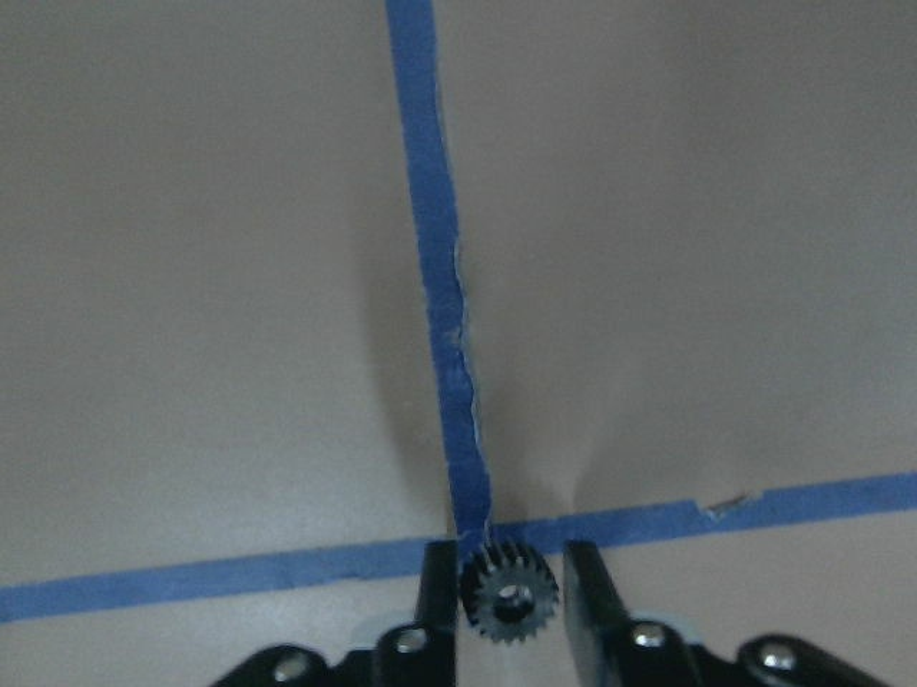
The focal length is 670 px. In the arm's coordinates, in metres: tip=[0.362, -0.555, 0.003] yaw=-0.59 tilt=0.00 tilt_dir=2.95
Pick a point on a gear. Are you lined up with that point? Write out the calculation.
Gear: at (507, 580)
Where the gripper would land: (510, 583)
Gap right in the image ≈ -0.001 m
Gap up in the image ≈ 0.005 m
Image right, in the arm's axes = (cos(yaw), sin(yaw)) = (cos(-0.59), sin(-0.59)) = (0.831, -0.556)
Image up, in the arm's axes = (-sin(yaw), cos(yaw)) = (0.556, 0.831)
Move = gap right · image right + gap up · image up = -0.001 · (0.831, -0.556) + 0.005 · (0.556, 0.831) = (0.002, 0.005) m
Target = tip + move = (0.362, -0.555) + (0.002, 0.005) = (0.364, -0.550) m
Length of the move = √(0.002² + 0.005²) = 0.005 m
Lined up (within 0.02 m)? 0.005 < 0.02, so yes
